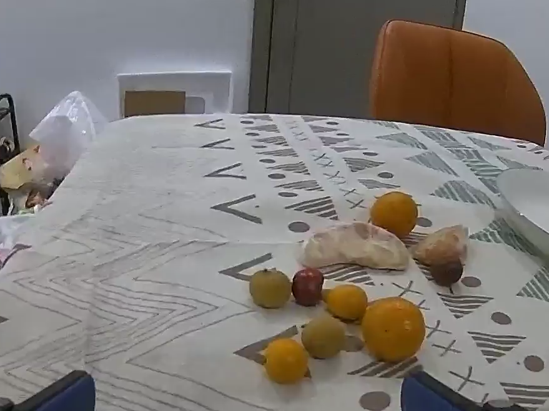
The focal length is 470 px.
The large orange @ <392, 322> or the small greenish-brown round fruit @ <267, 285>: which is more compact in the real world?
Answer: small greenish-brown round fruit
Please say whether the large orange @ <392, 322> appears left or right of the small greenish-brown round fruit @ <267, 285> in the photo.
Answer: right
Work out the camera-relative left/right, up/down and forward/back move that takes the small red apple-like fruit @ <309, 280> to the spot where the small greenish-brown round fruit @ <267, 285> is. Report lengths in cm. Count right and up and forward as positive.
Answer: [-2.9, -0.3, -0.6]
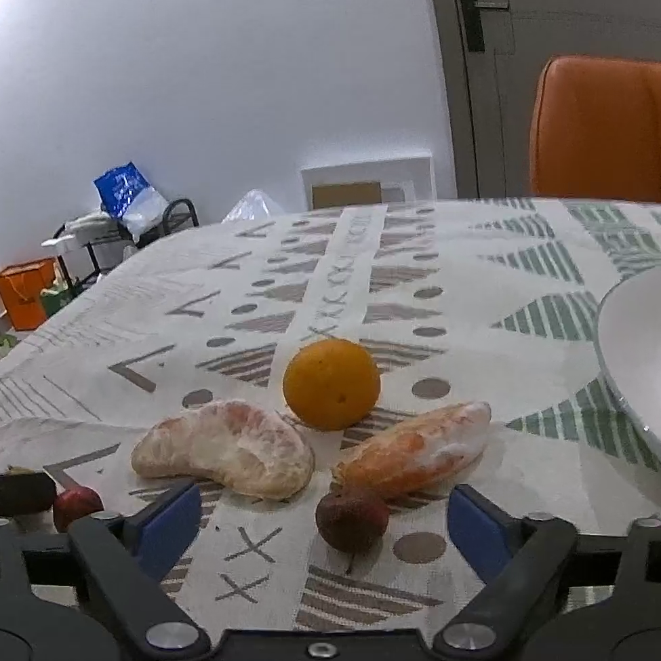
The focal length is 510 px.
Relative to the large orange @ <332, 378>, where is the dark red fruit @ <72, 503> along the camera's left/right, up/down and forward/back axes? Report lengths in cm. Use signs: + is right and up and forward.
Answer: [-11.2, -5.4, -3.0]
